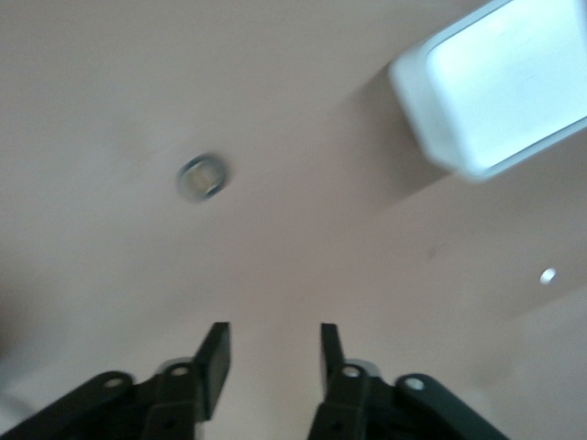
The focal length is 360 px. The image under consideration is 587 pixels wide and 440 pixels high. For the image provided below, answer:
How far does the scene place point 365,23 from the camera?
41.3cm

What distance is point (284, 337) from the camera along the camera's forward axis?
0.562 meters

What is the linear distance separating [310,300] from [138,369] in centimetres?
31.0

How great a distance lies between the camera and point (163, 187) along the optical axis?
1.558 ft

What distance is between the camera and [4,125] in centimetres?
44.3

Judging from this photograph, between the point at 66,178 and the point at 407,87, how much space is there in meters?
0.449

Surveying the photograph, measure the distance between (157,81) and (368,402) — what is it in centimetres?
44.1

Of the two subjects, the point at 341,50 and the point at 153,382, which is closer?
the point at 153,382

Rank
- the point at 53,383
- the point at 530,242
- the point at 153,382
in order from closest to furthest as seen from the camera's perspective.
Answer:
the point at 153,382 → the point at 530,242 → the point at 53,383

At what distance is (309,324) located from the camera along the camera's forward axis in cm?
55.5

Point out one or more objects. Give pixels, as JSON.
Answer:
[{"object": "ring", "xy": [201, 177]}]

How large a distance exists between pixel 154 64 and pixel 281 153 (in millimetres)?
185

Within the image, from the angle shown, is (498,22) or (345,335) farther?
(345,335)

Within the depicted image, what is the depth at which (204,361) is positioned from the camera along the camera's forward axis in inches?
4.99

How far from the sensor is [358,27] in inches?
16.33

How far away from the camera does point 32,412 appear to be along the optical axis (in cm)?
60.4

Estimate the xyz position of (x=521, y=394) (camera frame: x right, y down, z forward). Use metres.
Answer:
(0.393, 0.298, 0.615)

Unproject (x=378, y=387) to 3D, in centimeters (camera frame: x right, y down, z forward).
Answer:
(2.7, 5.4, 11.6)
